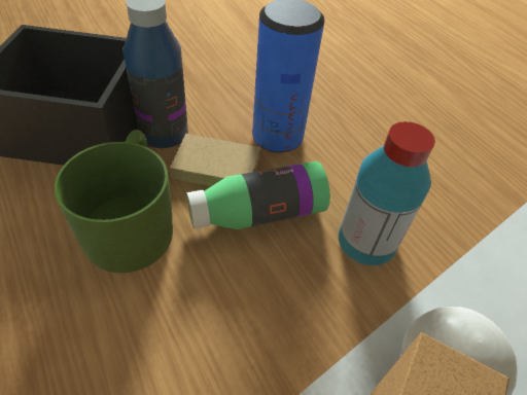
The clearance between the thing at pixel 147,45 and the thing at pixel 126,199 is 3 centimetres.
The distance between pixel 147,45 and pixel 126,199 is 13 centimetres.
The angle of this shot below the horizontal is 49 deg.
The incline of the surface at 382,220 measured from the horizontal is 90 deg.
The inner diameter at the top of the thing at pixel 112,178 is 7 centimetres.
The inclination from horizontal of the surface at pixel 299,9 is 0 deg.
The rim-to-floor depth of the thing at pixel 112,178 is 6 centimetres.
